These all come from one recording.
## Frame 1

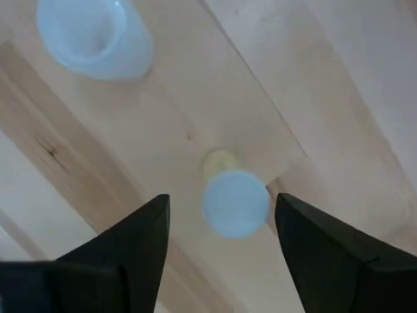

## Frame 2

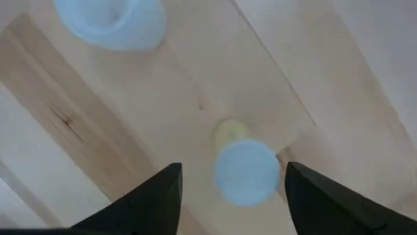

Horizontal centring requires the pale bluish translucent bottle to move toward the right.
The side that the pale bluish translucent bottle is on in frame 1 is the left.
